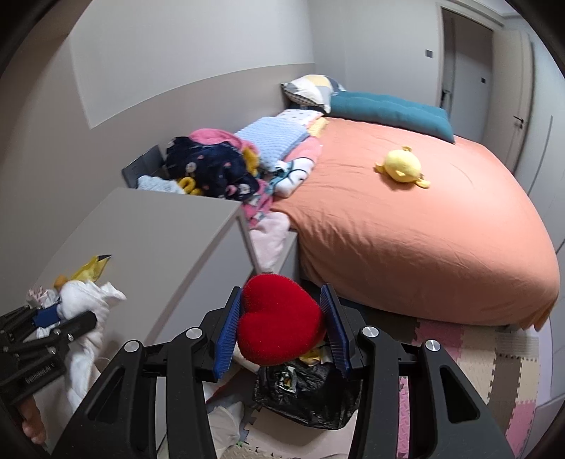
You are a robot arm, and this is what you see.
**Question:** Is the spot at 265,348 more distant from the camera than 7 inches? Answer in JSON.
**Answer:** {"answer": false}

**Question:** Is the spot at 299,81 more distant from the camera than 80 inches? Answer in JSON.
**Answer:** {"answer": false}

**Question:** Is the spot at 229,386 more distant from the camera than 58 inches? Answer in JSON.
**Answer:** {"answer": false}

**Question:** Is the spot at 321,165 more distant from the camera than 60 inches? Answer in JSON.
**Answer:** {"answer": false}

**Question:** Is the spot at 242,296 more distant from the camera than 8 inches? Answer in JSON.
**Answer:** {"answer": false}

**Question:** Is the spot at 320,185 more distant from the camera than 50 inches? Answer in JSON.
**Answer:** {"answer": false}

